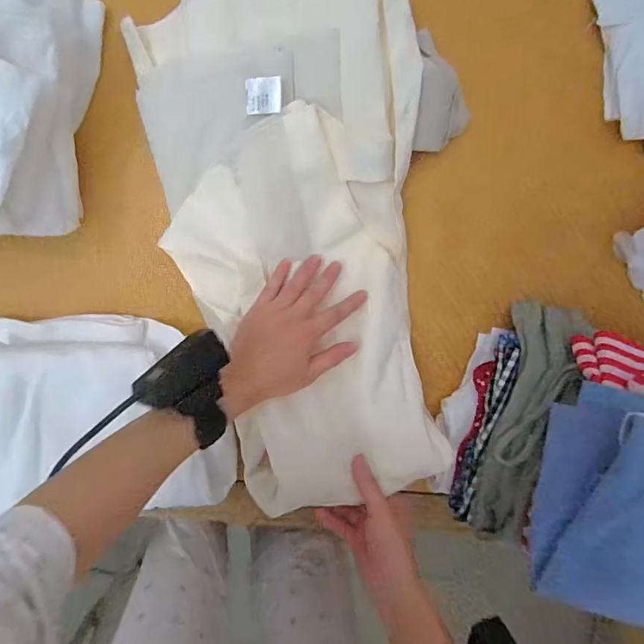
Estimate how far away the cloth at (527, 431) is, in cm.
45.0
